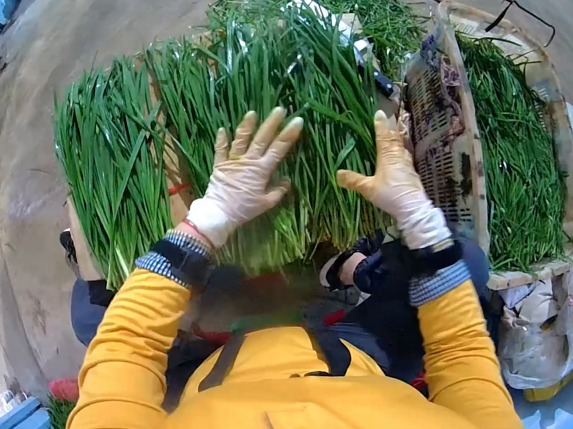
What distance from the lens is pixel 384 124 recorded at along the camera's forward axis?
383mm

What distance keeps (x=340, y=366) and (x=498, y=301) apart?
945 millimetres

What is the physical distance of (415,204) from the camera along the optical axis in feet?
1.051

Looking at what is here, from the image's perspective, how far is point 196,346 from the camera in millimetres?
480

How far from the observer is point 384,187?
0.340 meters

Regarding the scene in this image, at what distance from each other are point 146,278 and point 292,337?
0.690 ft

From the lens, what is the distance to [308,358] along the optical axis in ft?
1.052

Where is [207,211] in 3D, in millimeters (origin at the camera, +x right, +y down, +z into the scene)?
(-94, -3, 328)

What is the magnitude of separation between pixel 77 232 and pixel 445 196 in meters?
0.802

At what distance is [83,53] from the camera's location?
0.821 meters

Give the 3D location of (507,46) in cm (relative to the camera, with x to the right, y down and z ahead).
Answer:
(70.1, -51.4, 54.3)

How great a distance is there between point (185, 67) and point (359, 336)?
1.668ft

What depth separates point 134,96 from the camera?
41.3 centimetres

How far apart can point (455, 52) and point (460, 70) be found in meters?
0.048

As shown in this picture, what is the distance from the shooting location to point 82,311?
1.425ft

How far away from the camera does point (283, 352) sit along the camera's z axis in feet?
1.099

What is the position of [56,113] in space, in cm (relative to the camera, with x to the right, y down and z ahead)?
(-47.4, -21.2, 40.8)

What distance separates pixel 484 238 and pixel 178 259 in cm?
52.4
